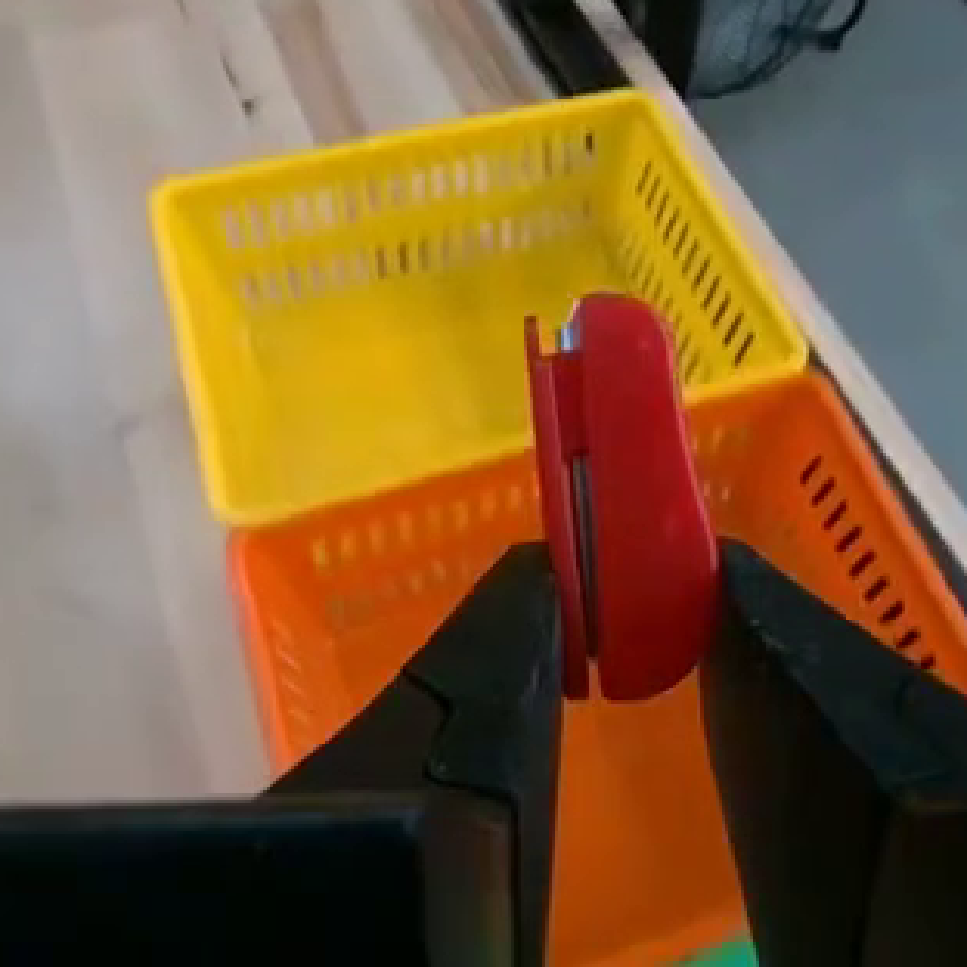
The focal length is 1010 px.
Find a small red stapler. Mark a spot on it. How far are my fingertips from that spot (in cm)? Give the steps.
Where the fingertips would meet: pixel (643, 581), depth ≈ 10.9 cm
Small red stapler: pixel (618, 488), depth ≈ 9.5 cm
Forward = object depth - fingertip depth = 9.5 - 10.9 = -1.4 cm
Right of the fingertips ≈ -0.4 cm
Down from the fingertips ≈ -1.1 cm
Straight-line distance = √(forward² + right² + down²) = √((-1.4)² + (-0.4)² + (-1.1)²) = 1.8 cm
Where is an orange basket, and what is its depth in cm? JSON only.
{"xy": [835, 550], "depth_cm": 25.8}
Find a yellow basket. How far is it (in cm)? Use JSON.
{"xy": [432, 271], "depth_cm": 32.1}
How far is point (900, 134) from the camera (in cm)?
157.3
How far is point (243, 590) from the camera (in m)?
0.214
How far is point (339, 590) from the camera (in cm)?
25.0
